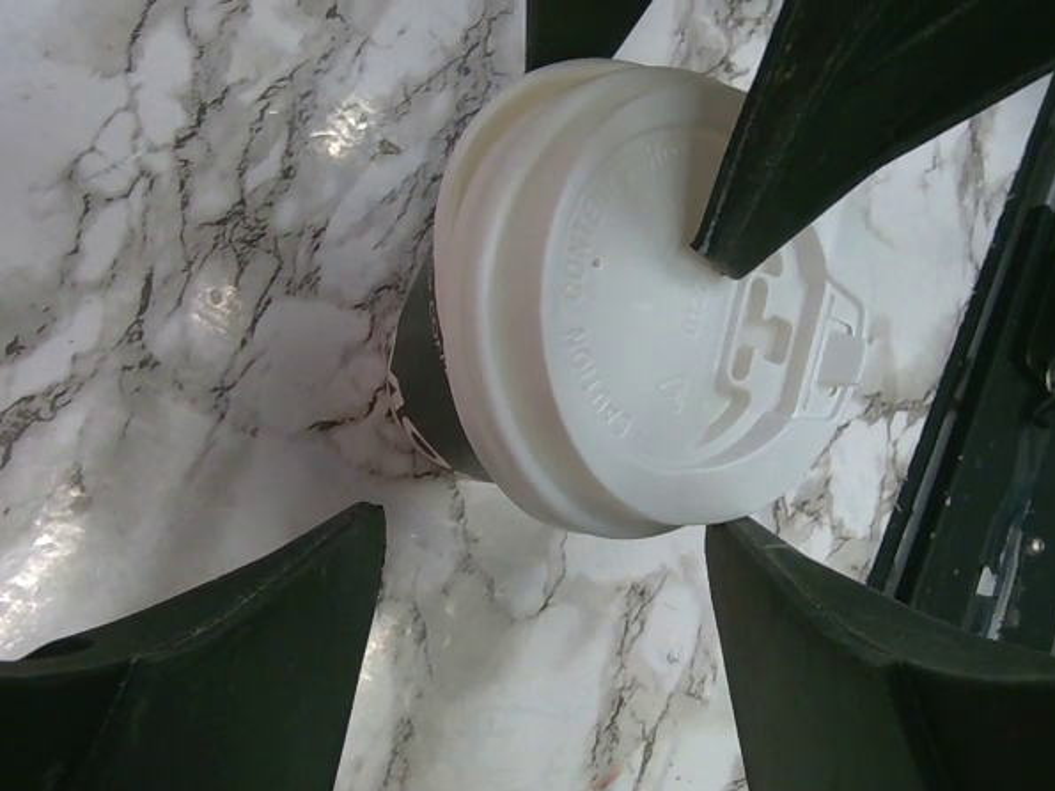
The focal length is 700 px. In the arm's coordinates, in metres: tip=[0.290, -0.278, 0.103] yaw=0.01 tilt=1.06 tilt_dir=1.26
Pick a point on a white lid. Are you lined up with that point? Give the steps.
White lid: at (644, 394)
Spot straight below the gripper: (542, 521)
Gap right in the image ≈ -0.001 m
Gap up in the image ≈ 0.022 m
Image right, in the arm's axes = (cos(yaw), sin(yaw)) = (cos(0.01), sin(0.01)) = (1.000, 0.010)
Image up, in the arm's axes = (-sin(yaw), cos(yaw)) = (-0.010, 1.000)
Move = gap right × image right + gap up × image up = -0.001 × (1.000, 0.010) + 0.022 × (-0.010, 1.000) = (-0.001, 0.022) m
Target = tip + move = (0.290, -0.278) + (-0.001, 0.022) = (0.289, -0.256) m
Length of the move = √((-0.001)² + 0.022²) = 0.022 m
Lined up (within 0.02 m)? 0.022 ≥ 0.02, so no
